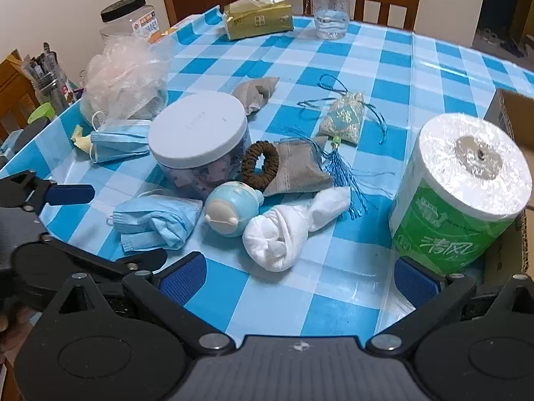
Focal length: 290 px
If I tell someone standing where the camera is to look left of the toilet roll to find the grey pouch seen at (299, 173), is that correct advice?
yes
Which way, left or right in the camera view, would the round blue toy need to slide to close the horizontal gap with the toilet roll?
right
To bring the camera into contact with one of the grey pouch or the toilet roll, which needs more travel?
the grey pouch
